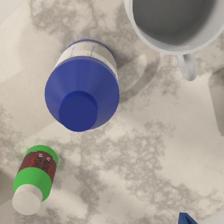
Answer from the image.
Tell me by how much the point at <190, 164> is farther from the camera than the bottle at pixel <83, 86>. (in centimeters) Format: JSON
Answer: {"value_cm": 16.5}
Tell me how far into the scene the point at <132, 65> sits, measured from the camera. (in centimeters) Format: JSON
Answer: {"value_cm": 39.7}
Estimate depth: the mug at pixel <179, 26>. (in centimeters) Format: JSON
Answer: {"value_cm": 37.8}
